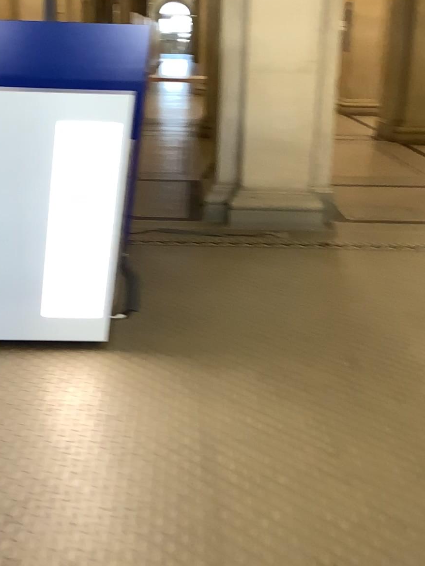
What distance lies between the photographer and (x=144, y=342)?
144 inches

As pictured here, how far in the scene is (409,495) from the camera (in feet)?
8.33

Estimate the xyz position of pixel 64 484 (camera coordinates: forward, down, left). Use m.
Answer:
(2.51, 0.64, 0.48)

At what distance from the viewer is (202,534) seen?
2.29m

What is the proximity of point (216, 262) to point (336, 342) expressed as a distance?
52.5 inches

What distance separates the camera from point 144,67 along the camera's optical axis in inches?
187

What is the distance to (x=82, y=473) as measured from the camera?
2.57 m

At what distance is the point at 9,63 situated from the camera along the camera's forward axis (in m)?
4.63

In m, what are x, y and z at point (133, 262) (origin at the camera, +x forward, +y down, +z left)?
(4.82, -0.13, 0.50)

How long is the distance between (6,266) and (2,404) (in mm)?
681

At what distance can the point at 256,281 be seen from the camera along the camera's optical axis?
179 inches

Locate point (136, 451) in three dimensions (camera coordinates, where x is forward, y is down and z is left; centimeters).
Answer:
(272, 58, 26)

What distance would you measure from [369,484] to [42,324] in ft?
5.41

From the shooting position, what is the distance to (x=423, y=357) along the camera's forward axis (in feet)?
11.8

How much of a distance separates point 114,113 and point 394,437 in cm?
170

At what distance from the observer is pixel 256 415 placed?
9.86 ft
